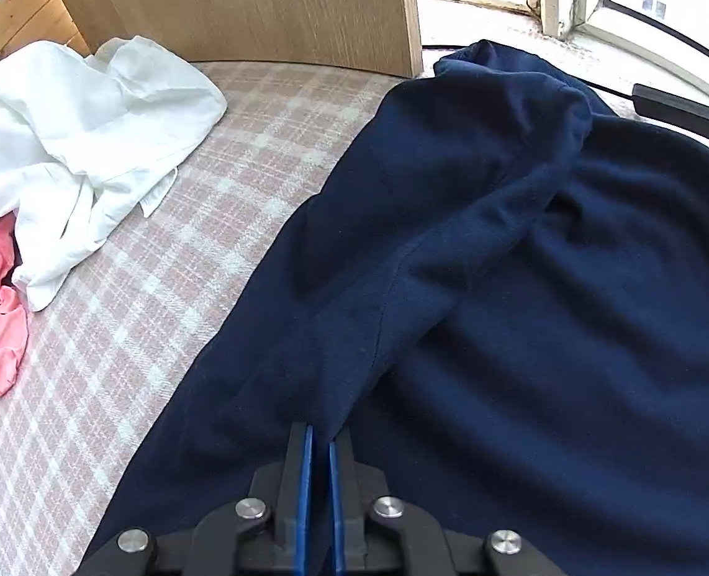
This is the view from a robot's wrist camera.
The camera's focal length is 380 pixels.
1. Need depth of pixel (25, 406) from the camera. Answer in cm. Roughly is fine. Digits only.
22
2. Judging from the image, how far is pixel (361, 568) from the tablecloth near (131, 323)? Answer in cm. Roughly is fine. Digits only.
22
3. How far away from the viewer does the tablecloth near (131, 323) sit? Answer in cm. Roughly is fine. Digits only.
22
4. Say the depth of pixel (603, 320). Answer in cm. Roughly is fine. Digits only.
15
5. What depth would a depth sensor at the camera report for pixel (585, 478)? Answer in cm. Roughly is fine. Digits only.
13
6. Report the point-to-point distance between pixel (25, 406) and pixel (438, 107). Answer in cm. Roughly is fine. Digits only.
39
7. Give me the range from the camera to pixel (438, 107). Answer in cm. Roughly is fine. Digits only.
20
